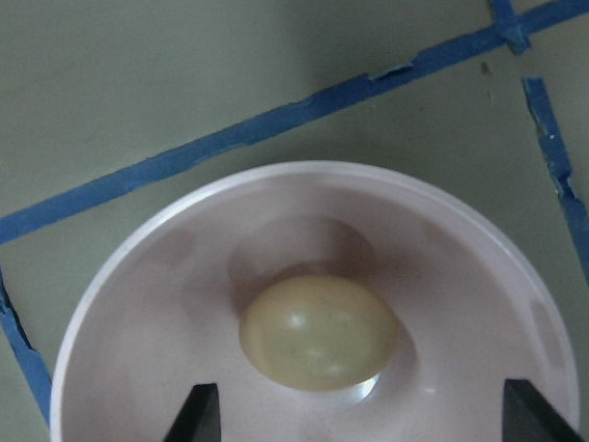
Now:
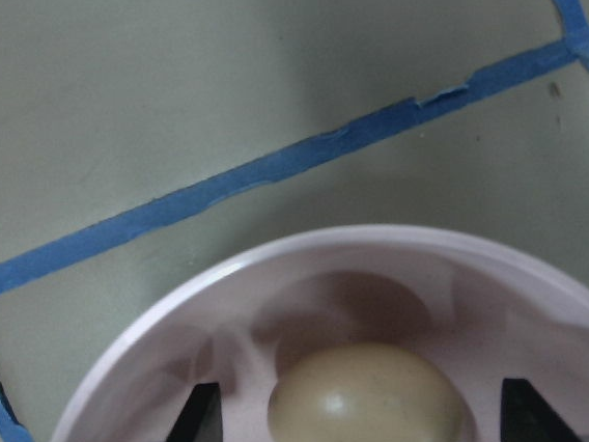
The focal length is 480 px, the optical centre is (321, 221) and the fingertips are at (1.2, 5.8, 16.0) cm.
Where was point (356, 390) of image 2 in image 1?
[308, 307]
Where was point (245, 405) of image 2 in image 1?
[222, 328]
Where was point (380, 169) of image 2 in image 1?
[338, 134]
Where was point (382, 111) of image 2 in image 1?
[341, 85]
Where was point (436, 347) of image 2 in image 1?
[382, 282]
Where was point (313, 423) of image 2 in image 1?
[273, 334]
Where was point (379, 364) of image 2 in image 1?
[327, 289]
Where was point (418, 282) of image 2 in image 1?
[365, 224]
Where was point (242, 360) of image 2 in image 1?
[219, 291]
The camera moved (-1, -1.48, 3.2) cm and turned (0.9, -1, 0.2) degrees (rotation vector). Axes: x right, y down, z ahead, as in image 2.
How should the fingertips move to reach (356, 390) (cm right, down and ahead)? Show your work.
Same point in image 1: (308, 307)
Lens distortion: small
With the camera's turn undone = (308, 307) rotated by (-0.9, 1, -0.2) degrees = (317, 315)
Shift in y = 315 - 390 = -75 px
Pixels from centre = 315 - 221 = 94 px
Depth = (focal length × move down - pixels from centre × move ahead) / shift = (480 × (-1.48) - 94 × 3.2) / (-75) = (-710.4 - 300.8) / (-75) = -1011.2 / (-75) = 13.5 cm
Right of the camera = (x - centre x) × depth / focal length = (356 - 321) × 13.5 / 480 = 1.0 cm
Down from the camera = (y - centre y) × depth / focal length = (390 - 221) × 13.5 / 480 = 4.8 cm
Offset = (right, down, depth) - fingertips = (1.0, 4.8, 13.5) - (1.2, 5.8, 16.0) = (-0.2, -1.0, -2.5) cm
Between the fingers? maybe
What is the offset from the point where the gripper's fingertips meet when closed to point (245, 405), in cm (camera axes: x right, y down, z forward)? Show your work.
Same point in image 1: (222, 328)
Lens distortion: small
With the camera's turn undone = (222, 328) rotated by (-0.9, 1, -0.2) degrees = (231, 336)
Shift in y = 336 - 405 = -69 px
Pixels from centre = 336 - 221 = 115 px
Depth = (focal length × move down - pixels from centre × move ahead) / shift = (480 × (-1.48) - 115 × 3.2) / (-69) = (-710.4 - 368) / (-69) = -1078.4 / (-69) = 15.6 cm
Right of the camera = (x - centre x) × depth / focal length = (245 - 321) × 15.6 / 480 = -2.5 cm
Down from the camera = (y - centre y) × depth / focal length = (405 - 221) × 15.6 / 480 = 6.0 cm
Offset = (right, down, depth) - fingertips = (-2.5, 6.0, 15.6) - (1.2, 5.8, 16.0) = (-3.7, 0.2, -0.4) cm
Between the fingers? maybe
